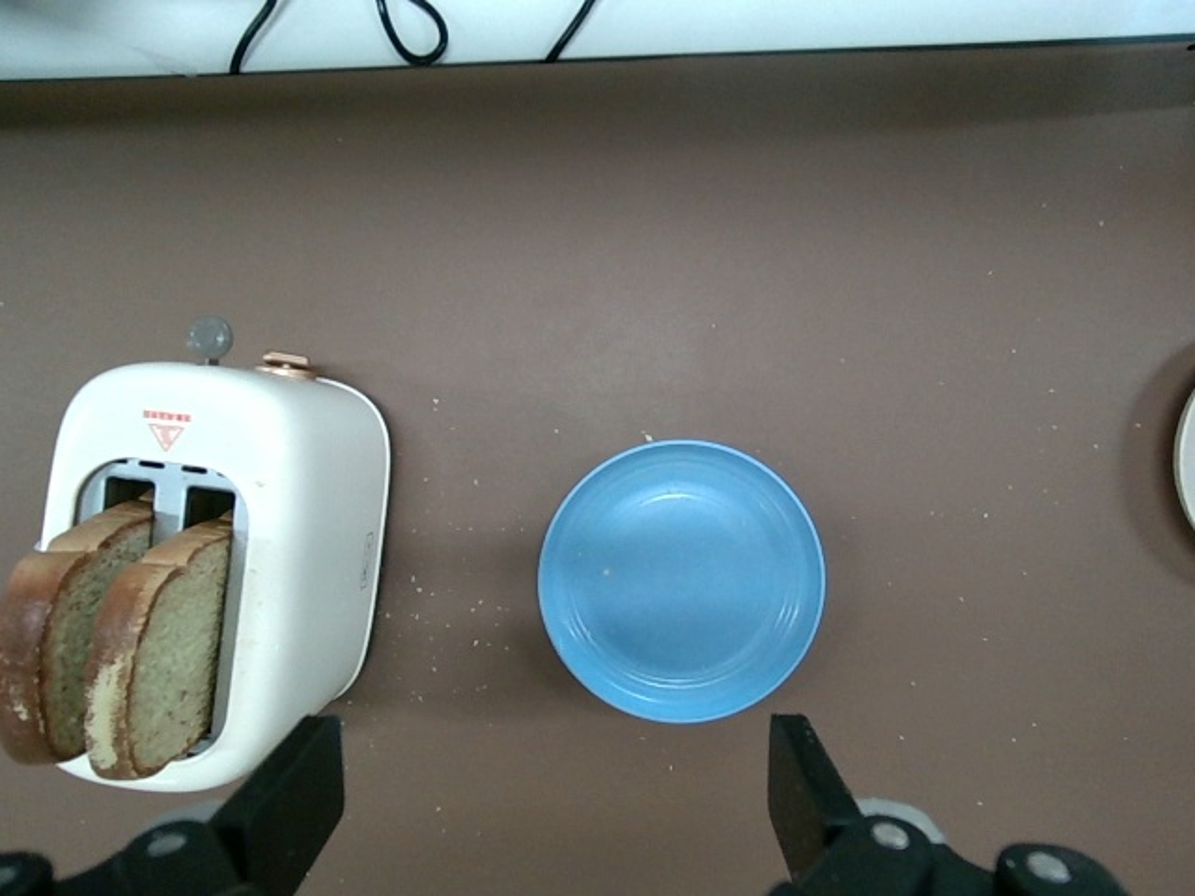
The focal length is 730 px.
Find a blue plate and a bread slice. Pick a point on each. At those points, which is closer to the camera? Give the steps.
Blue plate: at (682, 568), depth ≈ 51.9 cm
Bread slice: at (155, 648), depth ≈ 31.2 cm
Comparison: 31.2 < 51.9
Closer to the camera: bread slice
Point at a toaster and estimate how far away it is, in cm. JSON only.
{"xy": [275, 447], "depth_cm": 36.4}
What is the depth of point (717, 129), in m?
0.51
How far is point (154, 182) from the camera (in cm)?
51.5
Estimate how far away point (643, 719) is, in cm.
52.9
